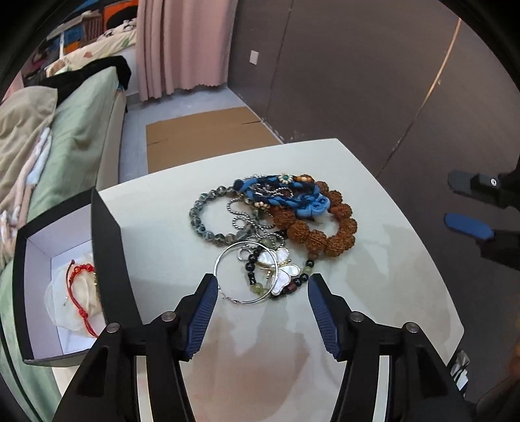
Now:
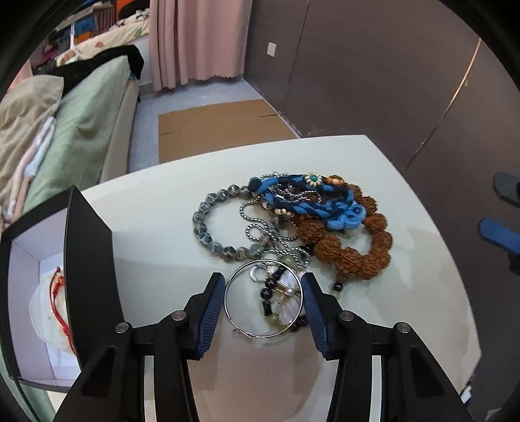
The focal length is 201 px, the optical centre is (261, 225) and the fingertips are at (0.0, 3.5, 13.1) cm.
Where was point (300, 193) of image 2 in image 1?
[274, 190]
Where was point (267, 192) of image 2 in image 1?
[248, 190]
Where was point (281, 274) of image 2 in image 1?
[260, 252]
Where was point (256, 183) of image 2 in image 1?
[239, 183]
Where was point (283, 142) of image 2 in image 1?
[266, 148]
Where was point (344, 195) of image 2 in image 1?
[311, 189]
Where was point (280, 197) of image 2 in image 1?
[259, 194]
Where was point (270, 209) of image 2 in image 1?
[251, 203]
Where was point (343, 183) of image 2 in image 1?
[310, 180]
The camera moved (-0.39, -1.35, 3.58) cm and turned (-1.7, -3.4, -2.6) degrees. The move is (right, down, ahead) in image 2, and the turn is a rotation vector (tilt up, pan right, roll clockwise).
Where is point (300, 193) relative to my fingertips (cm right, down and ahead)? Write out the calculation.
Match in image 1: (274, 190)
Lens distortion: small
Without the rotation = (274, 190) rotated by (1.7, 3.4, 2.6) degrees = (288, 185)
Parallax in x = 288 - 300 = -12 px
Pixels from centre = 288 - 261 = 27 px
Depth = (focal length * move right - pixels from centre * move ahead) / parallax = (201 * (-0.39) - 27 * 3.58) / (-12) = (-78.39 - 96.66) / (-12) = -175.05 / (-12) = 14.6 cm
Right of the camera = (x - centre x) * depth / focal length = (300 - 261) * 14.6 / 201 = 2.8 cm
Down from the camera = (y - centre y) * depth / focal length = (193 - 225) * 14.6 / 201 = -2.3 cm
Offset = (right, down, depth) - fingertips = (2.8, -2.3, 14.6) - (0.0, 3.5, 13.1) = (2.8, -5.8, 1.5) cm
Between the fingers? no
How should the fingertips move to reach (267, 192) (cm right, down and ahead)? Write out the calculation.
Match in image 1: (248, 190)
Lens distortion: small
Without the rotation = (248, 190) rotated by (1.7, 3.4, 2.6) degrees = (262, 184)
Parallax in y = 184 - 192 = -8 px, too small to triangulate
Depth ≈ 13.9 cm
Right of the camera = (x - centre x) * depth / focal length = (267 - 261) * 13.9 / 201 = 0.4 cm
Down from the camera = (y - centre y) * depth / focal length = (192 - 225) * 13.9 / 201 = -2.3 cm
Offset = (right, down, depth) - fingertips = (0.4, -2.3, 13.9) - (0.0, 3.5, 13.1) = (0.4, -5.8, 0.8) cm
Between the fingers? no
